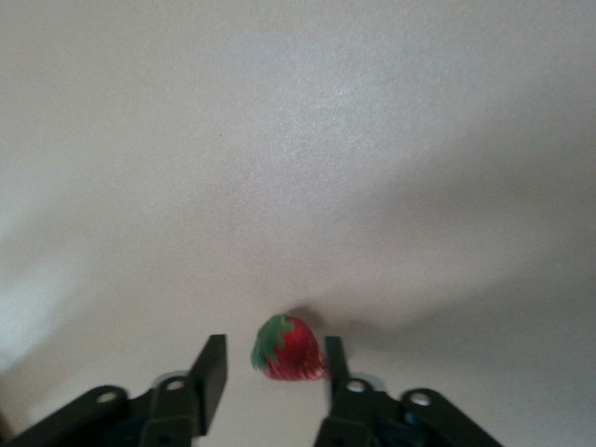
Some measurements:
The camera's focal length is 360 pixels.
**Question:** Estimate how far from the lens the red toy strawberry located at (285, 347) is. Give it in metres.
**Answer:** 0.169 m

